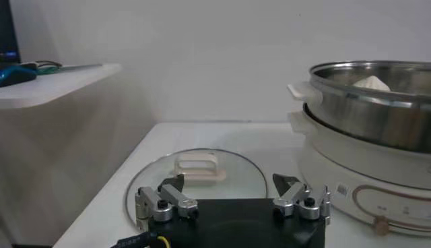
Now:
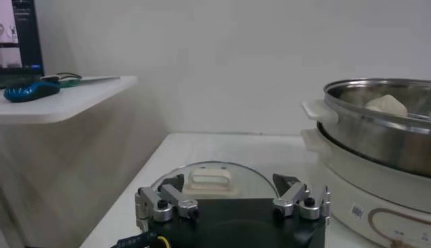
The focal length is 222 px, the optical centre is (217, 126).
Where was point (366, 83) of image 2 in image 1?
[350, 65]
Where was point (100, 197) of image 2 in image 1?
[88, 191]
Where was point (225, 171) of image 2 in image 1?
[211, 156]
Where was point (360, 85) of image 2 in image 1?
[345, 68]
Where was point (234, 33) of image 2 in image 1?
[220, 17]
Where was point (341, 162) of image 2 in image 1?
[326, 142]
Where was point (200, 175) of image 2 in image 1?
[186, 160]
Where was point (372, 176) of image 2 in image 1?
[356, 154]
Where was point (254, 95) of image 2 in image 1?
[241, 81]
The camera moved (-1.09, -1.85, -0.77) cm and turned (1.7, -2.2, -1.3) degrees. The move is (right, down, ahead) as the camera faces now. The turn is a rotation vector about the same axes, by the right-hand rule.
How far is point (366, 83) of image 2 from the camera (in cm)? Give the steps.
In image 1: (350, 65)
Lens distortion: small
With the camera's turn undone = (350, 65) rotated by (-1.7, 2.2, 1.3) degrees = (362, 74)
Disparity in y = 74 - 83 = -9 px, too small to triangulate
Depth ≈ 48.4 cm
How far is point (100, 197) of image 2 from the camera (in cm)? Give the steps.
In image 1: (88, 191)
Lens distortion: small
With the camera's turn undone = (88, 191) rotated by (-1.7, 2.2, 1.3) degrees = (97, 194)
Disparity in x = 97 - 100 = -3 px, too small to triangulate
Depth ≈ 95.2 cm
